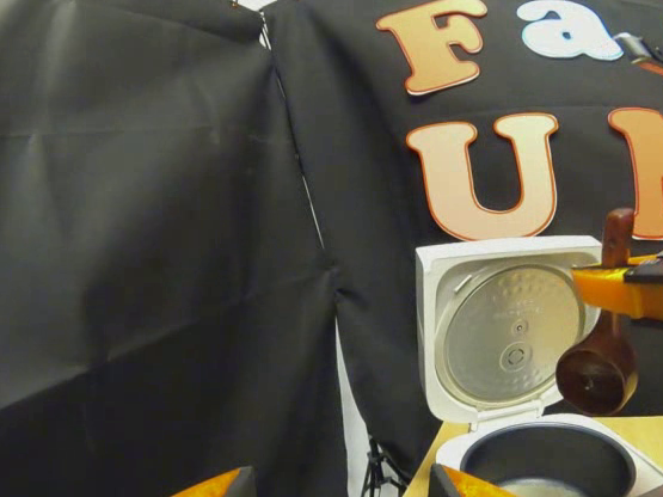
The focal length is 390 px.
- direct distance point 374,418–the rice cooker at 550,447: 68.2 centimeters
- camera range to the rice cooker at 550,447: 37.8 centimeters
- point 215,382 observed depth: 63.6 centimeters
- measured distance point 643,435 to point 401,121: 91.8 centimeters
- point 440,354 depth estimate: 39.7 centimeters
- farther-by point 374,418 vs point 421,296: 59.7 centimeters
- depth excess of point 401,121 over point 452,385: 46.6 centimeters
